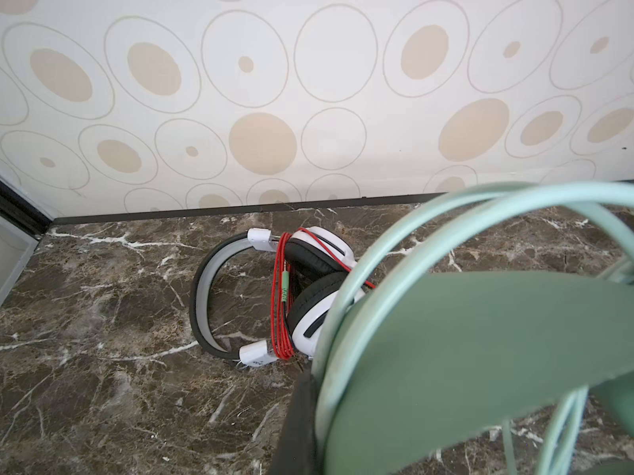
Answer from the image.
front-most of pixel x=146, y=277, pixel x=498, y=62: pixel x=498, y=62
pixel x=56, y=116 distance from lens: 36.4 cm
pixel x=506, y=44 observed depth: 32.5 cm
